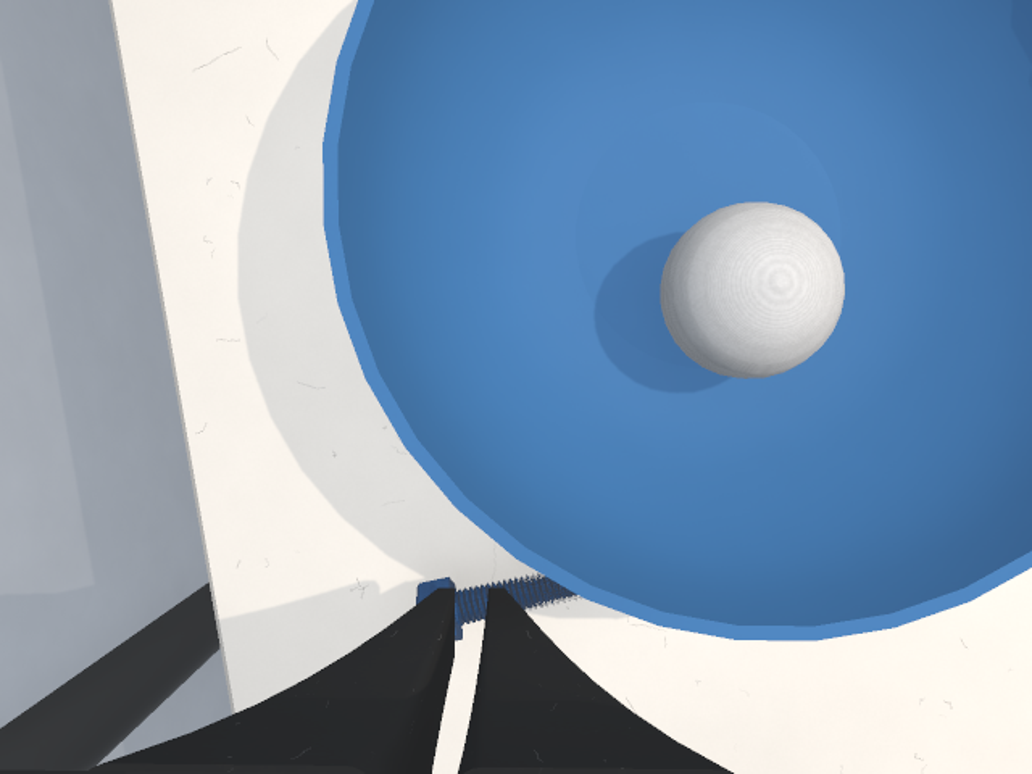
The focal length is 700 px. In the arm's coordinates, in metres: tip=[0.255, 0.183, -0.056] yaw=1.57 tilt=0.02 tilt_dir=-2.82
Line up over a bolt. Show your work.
Bolt: at (476, 599)
Spot straight below the gripper: (482, 568)
Offset right in the picture ≈ -0.001 m
Offset up in the picture ≈ -0.006 m
Picture right, in the arm's axes = (cos(yaw), sin(yaw)) = (cos(1.57), sin(1.57)) = (0.001, 1.000)
Picture up, in the arm's axes = (-sin(yaw), cos(yaw)) = (-1.000, 0.001)
Move = offset right · picture right + offset up · picture up = -0.001 · (0.001, 1.000) + (-0.006) · (-1.000, 0.001) = (0.006, -0.001) m
Goal = tip + move = (0.255, 0.183) + (0.006, -0.001) = (0.261, 0.182) m
Distance to move = √(0.006² + (-0.001)²) = 0.006 m
Lined up before the move (within 0.02 m)? 0.006 < 0.02, so yes
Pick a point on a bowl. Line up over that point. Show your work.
Bowl: at (566, 228)
Spot straight below the gripper: (482, 568)
Offset right in the picture ≈ 0.024 m
Offset up in the picture ≈ 0.096 m
Picture right, in the arm's axes = (cos(yaw), sin(yaw)) = (cos(1.57), sin(1.57)) = (0.001, 1.000)
Picture up, in the arm's axes = (-sin(yaw), cos(yaw)) = (-1.000, 0.001)
Move = offset right · picture right + offset up · picture up = 0.024 · (0.001, 1.000) + 0.096 · (-1.000, 0.001) = (-0.096, 0.024) m
Goal = tip + move = (0.255, 0.183) + (-0.096, 0.024) = (0.159, 0.207) m
Distance to move = √((-0.096)² + 0.024²) = 0.099 m
Lined up before the move (within 0.02 m)? 0.099 ≥ 0.02, so no
